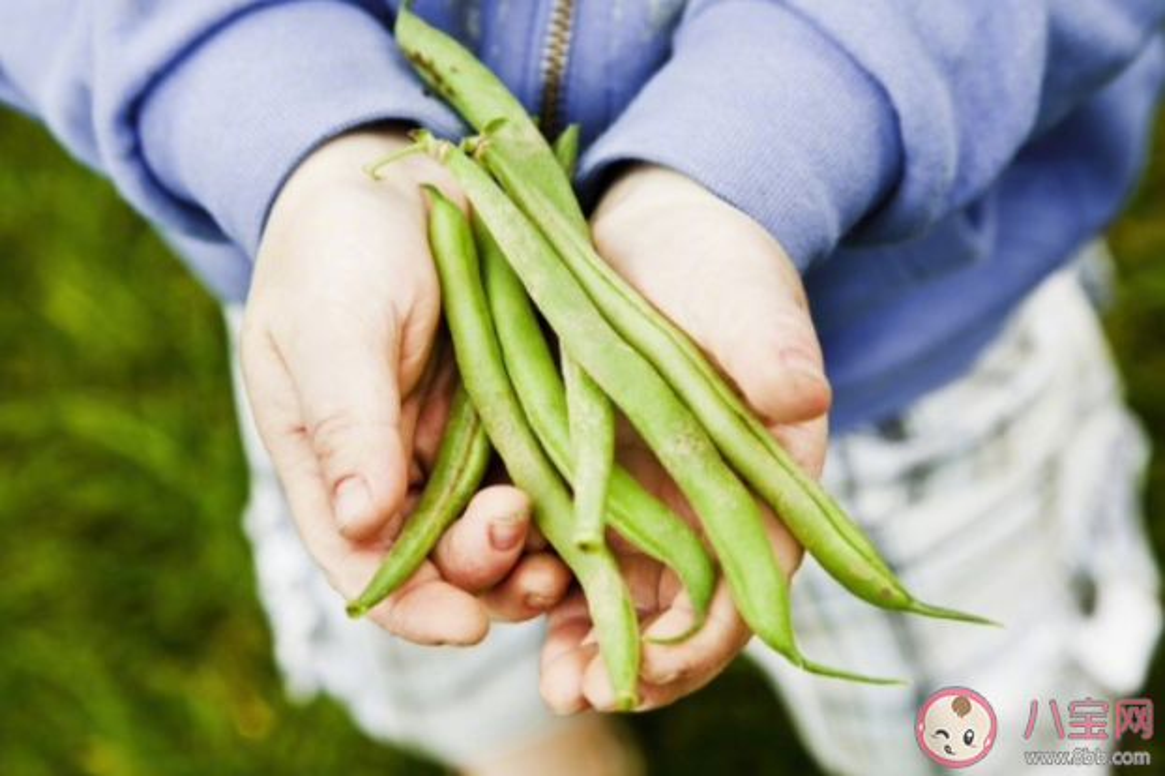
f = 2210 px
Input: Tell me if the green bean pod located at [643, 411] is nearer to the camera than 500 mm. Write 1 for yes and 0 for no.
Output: 1
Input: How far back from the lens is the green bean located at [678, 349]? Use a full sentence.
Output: The green bean located at [678, 349] has a depth from the camera of 15.6 in.
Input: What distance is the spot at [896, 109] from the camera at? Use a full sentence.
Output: The spot at [896, 109] appears at a camera distance of 17.3 in.
